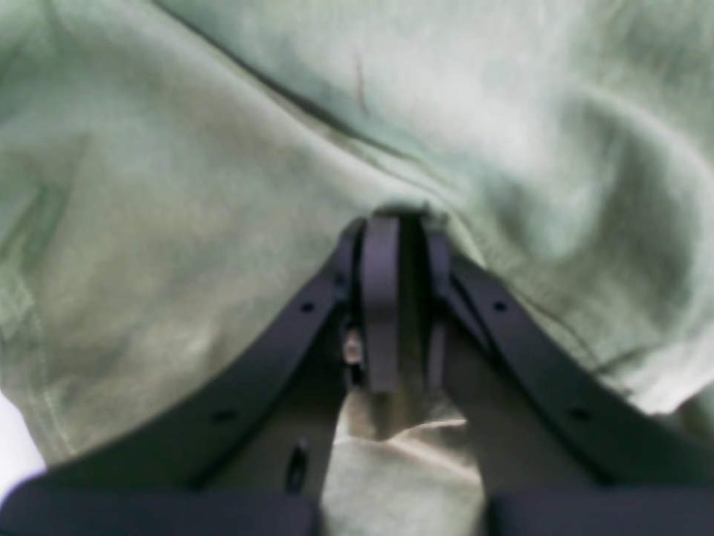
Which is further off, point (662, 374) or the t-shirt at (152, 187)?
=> I think the t-shirt at (152, 187).
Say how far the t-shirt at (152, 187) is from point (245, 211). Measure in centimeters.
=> Just about 2.7 centimeters.
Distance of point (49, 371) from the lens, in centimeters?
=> 13.0 centimeters or so.
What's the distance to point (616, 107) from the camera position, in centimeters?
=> 9.6 centimeters, roughly.
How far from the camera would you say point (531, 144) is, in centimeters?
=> Close to 10.2 centimeters.
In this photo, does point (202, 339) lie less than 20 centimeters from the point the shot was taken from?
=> Yes
